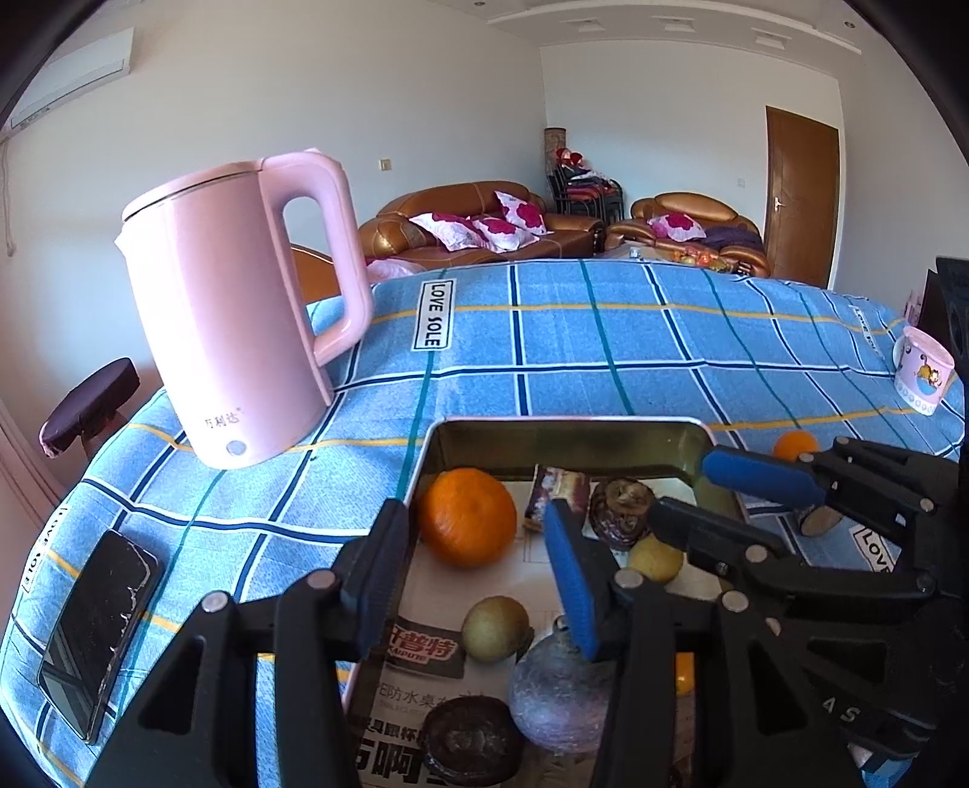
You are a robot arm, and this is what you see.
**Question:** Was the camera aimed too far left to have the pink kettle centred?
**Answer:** no

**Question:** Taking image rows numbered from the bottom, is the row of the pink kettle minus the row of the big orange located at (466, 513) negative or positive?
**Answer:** positive

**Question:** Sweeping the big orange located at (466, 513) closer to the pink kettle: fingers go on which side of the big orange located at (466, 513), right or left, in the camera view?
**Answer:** right

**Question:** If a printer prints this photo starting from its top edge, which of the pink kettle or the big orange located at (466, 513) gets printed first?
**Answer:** the pink kettle

